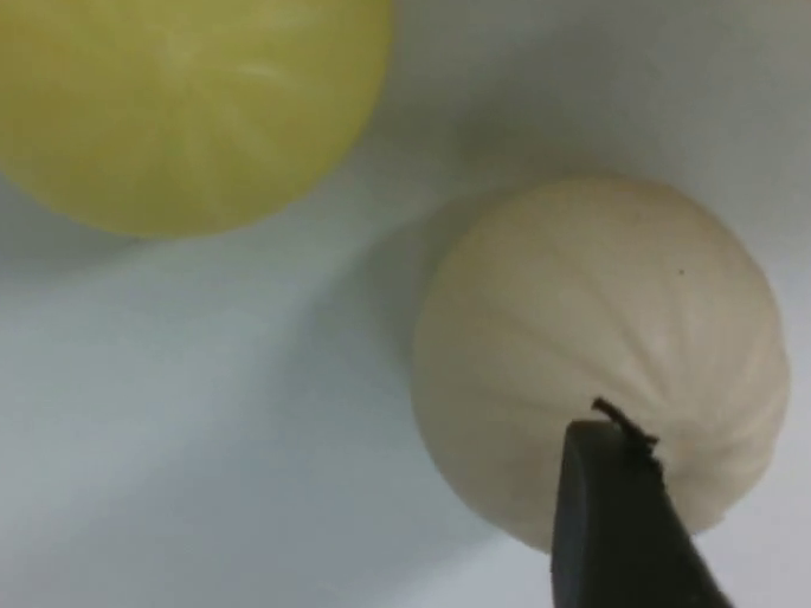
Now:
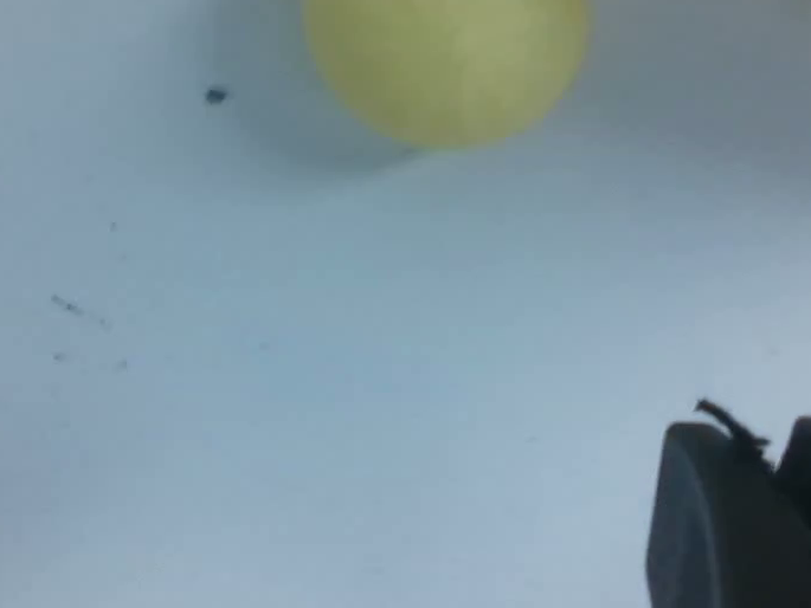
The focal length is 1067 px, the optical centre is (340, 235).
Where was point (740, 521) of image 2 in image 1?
on the gripper
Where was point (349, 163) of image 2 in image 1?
[57, 256]
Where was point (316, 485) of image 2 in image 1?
out of view
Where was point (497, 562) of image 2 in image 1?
out of view
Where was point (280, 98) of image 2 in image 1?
out of view
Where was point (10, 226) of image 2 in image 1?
out of view
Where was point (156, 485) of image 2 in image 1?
out of view
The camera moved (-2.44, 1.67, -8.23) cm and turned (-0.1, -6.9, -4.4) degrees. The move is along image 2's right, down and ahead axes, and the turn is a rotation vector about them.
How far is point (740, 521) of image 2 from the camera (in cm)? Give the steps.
Match in image 1: it moves with the camera, so can't triangulate
Depth ≈ 9.5 cm
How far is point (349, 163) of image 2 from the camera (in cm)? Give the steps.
Match in image 1: (57, 256)
Lens distortion: small
Corrected for the turn = (57, 256) rotated by (0.1, 6.9, 4.4) degrees = (190, 237)
Disparity in x = 190 - 349 = -159 px
Pixels from centre = 190 - 340 = -150 px
Depth = (focal length · move right - pixels from centre · move ahead) / disparity = (1067 · (-2.44) - (-150) · (-8.23)) / (-159) = (-2603.48 - 1234.5) / (-159) = -3837.98 / (-159) = 24.1 cm
